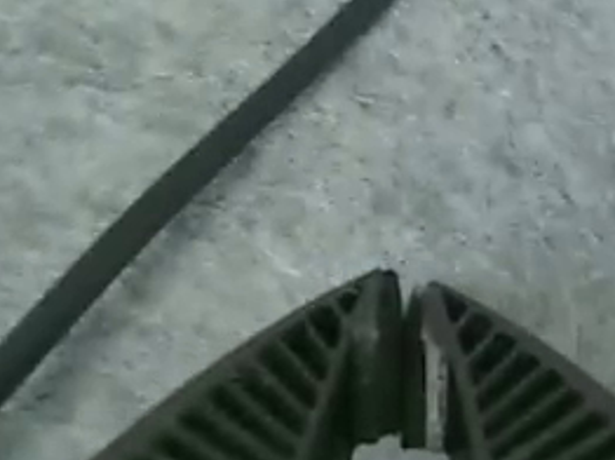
At what distance from the camera does point column 43, row 388 appear? (Unit: meters)
=> It's about 0.151 m away.
Need depth of point column 526, row 430 from the camera. (Unit: meters)
=> It's roughly 0.097 m from the lens.
Which would the camera see as farther away: point column 494, row 357 or point column 508, row 134?
=> Point column 508, row 134, I'd say.
Taking depth into account, what's the distance between point column 458, row 116 and point column 508, row 134? (Unit: meters)
=> Around 0.009 m.
Q: distance between point column 43, row 388 and point column 494, row 357? (Unit: meters)
=> Around 0.067 m, point to point.
I'd like the distance from the camera to point column 90, row 69. (Unit: meters)
=> Approximately 0.168 m.
